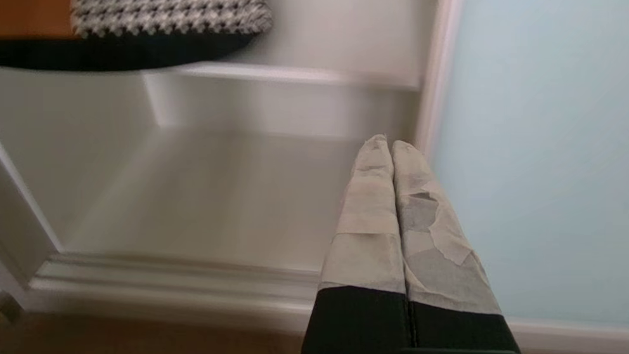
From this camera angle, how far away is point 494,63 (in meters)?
0.454

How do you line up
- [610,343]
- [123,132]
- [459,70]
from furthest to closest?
[123,132] → [610,343] → [459,70]

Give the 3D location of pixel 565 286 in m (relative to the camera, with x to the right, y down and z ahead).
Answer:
(0.452, 0.197, 0.690)

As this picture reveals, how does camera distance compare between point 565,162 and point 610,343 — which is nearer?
point 565,162

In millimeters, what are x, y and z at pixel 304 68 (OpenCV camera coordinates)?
(-13, -154, 585)

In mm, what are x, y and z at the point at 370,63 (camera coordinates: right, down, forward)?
(79, -158, 561)

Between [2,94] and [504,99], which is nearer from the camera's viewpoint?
[504,99]

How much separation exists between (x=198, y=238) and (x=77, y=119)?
361mm

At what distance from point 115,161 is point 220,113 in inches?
11.48

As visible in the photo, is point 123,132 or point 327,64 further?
point 123,132

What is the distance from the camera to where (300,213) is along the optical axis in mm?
969

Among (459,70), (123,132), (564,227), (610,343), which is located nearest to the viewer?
(459,70)

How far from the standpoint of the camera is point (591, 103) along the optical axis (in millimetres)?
467

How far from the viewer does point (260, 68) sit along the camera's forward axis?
23.30 inches

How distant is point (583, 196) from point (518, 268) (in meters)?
0.178

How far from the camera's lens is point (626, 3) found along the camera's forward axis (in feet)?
1.291

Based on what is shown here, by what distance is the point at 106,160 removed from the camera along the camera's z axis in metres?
1.022

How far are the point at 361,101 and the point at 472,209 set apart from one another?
1.790 feet

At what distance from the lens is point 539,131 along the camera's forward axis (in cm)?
50.0

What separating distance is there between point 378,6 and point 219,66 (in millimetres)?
384

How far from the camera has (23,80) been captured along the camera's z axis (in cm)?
76.8

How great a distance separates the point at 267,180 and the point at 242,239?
0.631 feet

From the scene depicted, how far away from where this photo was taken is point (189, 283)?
2.777 ft
